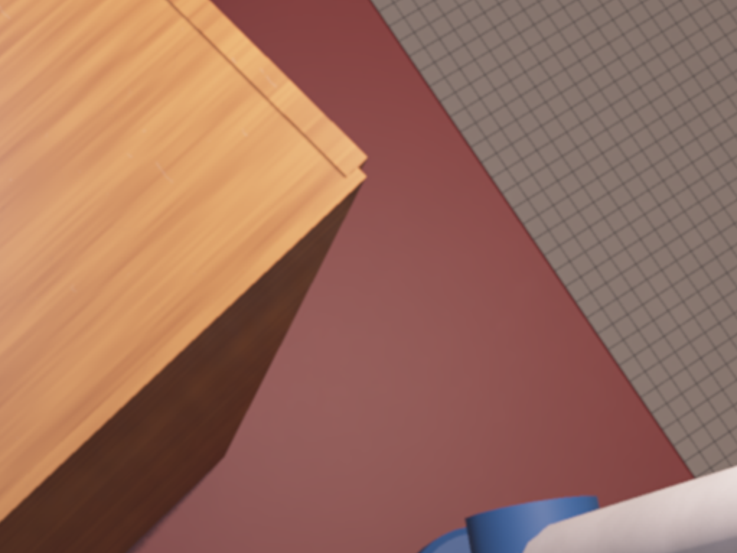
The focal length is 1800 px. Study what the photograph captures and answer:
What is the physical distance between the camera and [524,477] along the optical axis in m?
0.997

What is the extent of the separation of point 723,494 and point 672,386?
1.077 m

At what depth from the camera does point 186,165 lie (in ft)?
1.598

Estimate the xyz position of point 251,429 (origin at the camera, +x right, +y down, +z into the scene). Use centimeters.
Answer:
(-6.4, 8.3, 98.0)

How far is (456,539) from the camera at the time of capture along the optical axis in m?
0.947

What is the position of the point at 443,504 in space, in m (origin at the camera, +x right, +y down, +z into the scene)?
(0.041, 0.125, 0.986)

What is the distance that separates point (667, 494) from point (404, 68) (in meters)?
0.415

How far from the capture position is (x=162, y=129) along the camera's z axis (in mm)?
489

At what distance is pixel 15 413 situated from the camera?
463 mm

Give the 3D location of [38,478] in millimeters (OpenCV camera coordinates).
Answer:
(-85, 52, 460)

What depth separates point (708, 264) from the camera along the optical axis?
1753mm

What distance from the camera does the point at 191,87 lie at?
0.493 metres

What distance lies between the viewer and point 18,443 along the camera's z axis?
0.461 m

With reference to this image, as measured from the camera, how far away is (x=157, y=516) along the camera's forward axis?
3.031ft
